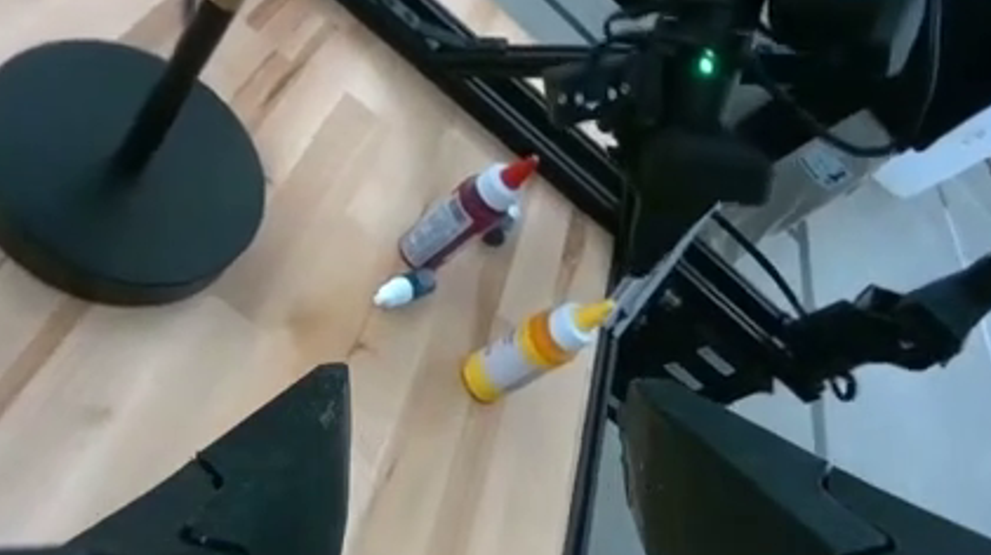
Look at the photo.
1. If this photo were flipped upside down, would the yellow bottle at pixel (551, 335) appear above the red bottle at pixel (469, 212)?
Yes
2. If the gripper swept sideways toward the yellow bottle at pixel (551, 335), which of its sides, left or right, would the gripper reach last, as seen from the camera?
Right
